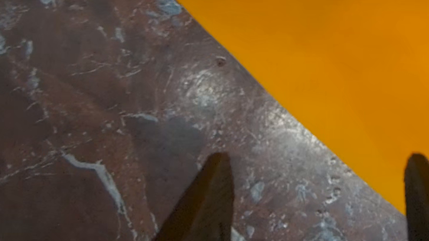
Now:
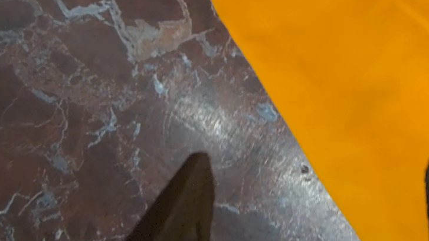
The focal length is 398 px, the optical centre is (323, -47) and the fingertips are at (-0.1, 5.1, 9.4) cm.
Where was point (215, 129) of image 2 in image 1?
[115, 33]
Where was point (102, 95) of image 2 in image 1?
out of view
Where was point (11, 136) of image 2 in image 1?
out of view
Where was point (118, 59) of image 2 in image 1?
out of view
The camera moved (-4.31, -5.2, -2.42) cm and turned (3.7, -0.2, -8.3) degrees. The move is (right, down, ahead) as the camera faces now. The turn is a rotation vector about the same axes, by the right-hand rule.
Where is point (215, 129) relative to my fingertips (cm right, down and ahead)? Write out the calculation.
Same point in image 1: (115, 33)
Lens distortion: small
Without the rotation = (115, 33) rotated by (-3.7, 0.2, 8.3) degrees = (103, 29)
Parallax in x = 103 - 215 = -112 px
Pixels from centre = 103 - 323 = -220 px
Depth = (focal length × move right - pixels from centre × move ahead) / parallax = (398 × (-4.31) - (-220) × (-2.42)) / (-112) = (-1715.38 - 532.4) / (-112) = -2247.78 / (-112) = 20.1 cm
Right of the camera ≈ -5.4 cm
Down from the camera ≈ 8.3 cm
From the fingertips = (right, down, depth) - fingertips = (-5.4, 8.3, 20.1) - (-0.1, 5.1, 9.4) = (-5.3, 3.2, 10.7) cm
Between the fingers? no
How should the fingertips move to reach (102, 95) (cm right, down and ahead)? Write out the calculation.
Same point in image 1: out of view, so can't triangulate
Estimated depth ≈ 20.2 cm
Right of the camera ≈ -11.2 cm
Down from the camera ≈ 6.8 cm
From the fingertips = (right, down, depth) - fingertips = (-11.2, 6.8, 20.2) - (-0.1, 5.1, 9.4) = (-11.1, 1.7, 10.8) cm
Between the fingers? no
